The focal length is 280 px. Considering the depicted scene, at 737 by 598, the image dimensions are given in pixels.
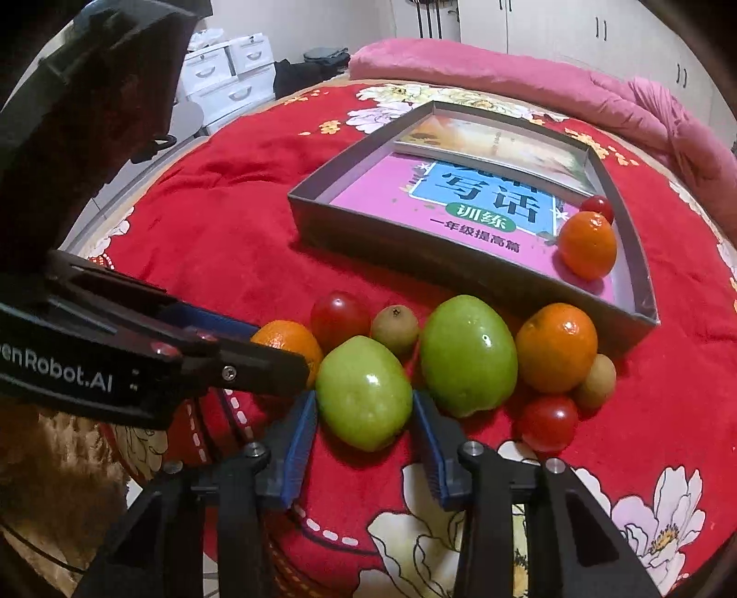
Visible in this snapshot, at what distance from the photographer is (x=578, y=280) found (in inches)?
5.40

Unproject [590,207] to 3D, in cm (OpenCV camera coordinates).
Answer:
(17.1, -8.7, 15.0)

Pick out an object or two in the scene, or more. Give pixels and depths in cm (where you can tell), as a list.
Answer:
- box [368, 226]: 14.0 cm
- small tomato [547, 422]: 9.5 cm
- pink blanket [529, 87]

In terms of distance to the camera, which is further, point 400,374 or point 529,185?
point 529,185

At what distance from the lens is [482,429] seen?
0.11 meters

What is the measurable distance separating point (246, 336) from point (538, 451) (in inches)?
5.90

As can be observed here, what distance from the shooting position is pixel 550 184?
0.613ft

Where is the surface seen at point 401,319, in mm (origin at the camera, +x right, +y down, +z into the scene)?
(16, -1, 127)

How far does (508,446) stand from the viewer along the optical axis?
10.4cm

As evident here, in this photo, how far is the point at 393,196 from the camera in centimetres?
19.6

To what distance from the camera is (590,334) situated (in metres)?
0.09

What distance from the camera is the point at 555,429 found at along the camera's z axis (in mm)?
92

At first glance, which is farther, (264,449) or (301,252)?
(301,252)

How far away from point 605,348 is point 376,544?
5.81 inches

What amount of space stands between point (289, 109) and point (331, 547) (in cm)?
57.1

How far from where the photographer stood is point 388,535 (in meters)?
0.09

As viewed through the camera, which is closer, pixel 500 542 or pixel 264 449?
pixel 500 542

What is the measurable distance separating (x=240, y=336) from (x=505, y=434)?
13.5 centimetres
